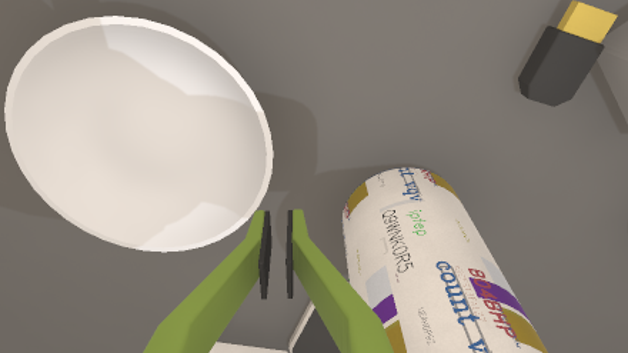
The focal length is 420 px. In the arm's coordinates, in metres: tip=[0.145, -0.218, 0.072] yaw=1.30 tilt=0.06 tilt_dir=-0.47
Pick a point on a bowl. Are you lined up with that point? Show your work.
Bowl: at (139, 133)
Going straight down, the gripper lands at: (285, 153)
Error right in the image ≈ -0.072 m
Error up in the image ≈ 0.014 m
Image right, in the arm's axes = (cos(yaw), sin(yaw)) = (cos(1.30), sin(1.30)) = (0.267, 0.964)
Image up, in the arm's axes = (-sin(yaw), cos(yaw)) = (-0.964, 0.267)
Move = error right × image right + error up × image up = -0.072 × (0.267, 0.964) + 0.014 × (-0.964, 0.267) = (-0.033, -0.066) m
Goal = tip + move = (0.145, -0.218) + (-0.033, -0.066) = (0.112, -0.284) m
Length of the move = √((-0.033)² + (-0.066)²) = 0.074 m
Lined up (within 0.02 m)? 0.074 ≥ 0.02, so no
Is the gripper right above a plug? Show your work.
Plug: at (565, 55)
Going straight down, the gripper lands at: (285, 153)
Error right in the image ≈ 0.125 m
Error up in the image ≈ 0.053 m
Image right, in the arm's axes = (cos(yaw), sin(yaw)) = (cos(1.30), sin(1.30)) = (0.267, 0.964)
Image up, in the arm's axes = (-sin(yaw), cos(yaw)) = (-0.964, 0.267)
Move = error right × image right + error up × image up = 0.125 × (0.267, 0.964) + 0.053 × (-0.964, 0.267) = (-0.018, 0.135) m
Goal = tip + move = (0.145, -0.218) + (-0.018, 0.135) = (0.127, -0.083) m
Length of the move = √((-0.018)² + 0.135²) = 0.136 m
Lined up (within 0.02 m)? 0.136 ≥ 0.02, so no
